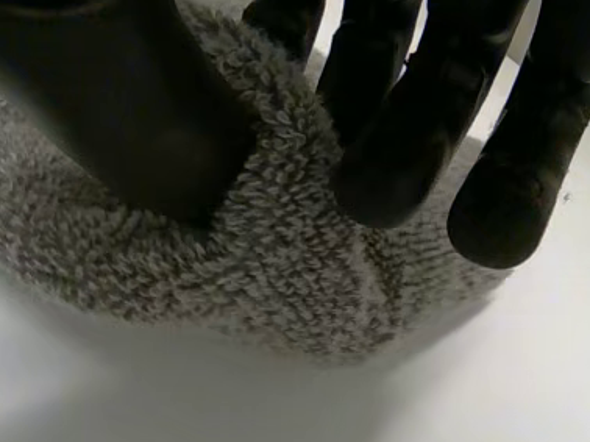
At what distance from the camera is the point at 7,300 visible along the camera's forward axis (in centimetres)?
13.7

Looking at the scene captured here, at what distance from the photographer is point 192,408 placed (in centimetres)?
13.8

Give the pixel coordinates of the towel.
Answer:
[228,270]

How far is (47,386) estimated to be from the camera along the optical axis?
12.6 centimetres

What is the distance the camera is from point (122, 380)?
0.135 metres

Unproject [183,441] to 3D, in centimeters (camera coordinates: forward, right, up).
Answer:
(13.1, -2.4, -4.8)

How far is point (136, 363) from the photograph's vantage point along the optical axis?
13.9cm

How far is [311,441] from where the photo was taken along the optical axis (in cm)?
14.6

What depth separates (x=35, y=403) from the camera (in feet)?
0.400

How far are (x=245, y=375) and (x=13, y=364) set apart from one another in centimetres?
5.3

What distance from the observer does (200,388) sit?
14.2 cm

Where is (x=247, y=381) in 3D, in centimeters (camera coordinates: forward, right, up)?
(14.9, -1.2, -4.0)
